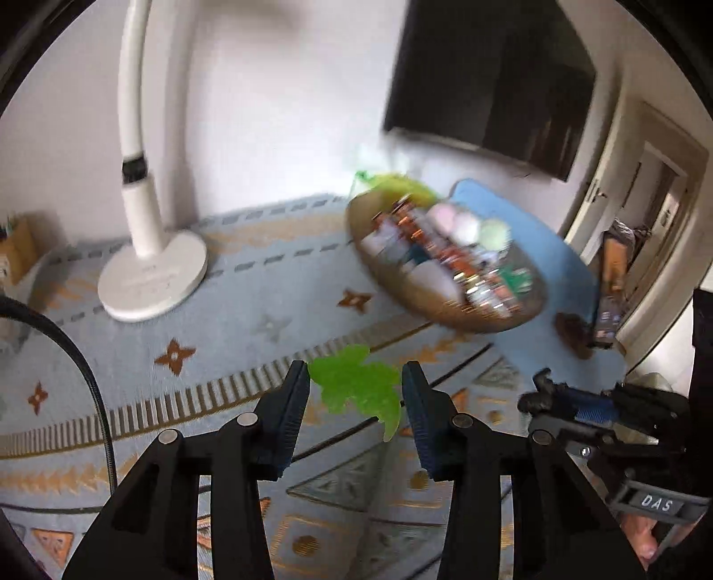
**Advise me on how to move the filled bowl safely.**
Keep the bowl level and support it firmly as you lift it, so that the loose items inside don't spill out.

**Say how far the round woven basket @ (445,307) is from the white desk lamp @ (151,272). Measure in inches.**
around 13 in

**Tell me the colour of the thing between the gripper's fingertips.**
It is bright green.

**Estimate depth: the spot at (309,120). Measure in inches.**
around 14 in

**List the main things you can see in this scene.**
There is a white lamp-like stand, a bowl of wrapped items, a patterned cloth, a flat green object, a dark wall-mounted screen, a blue chair and a doorway.

**Compare the spot at (450,499) with the round woven basket @ (445,307): which one is closer to the camera?**
the spot at (450,499)

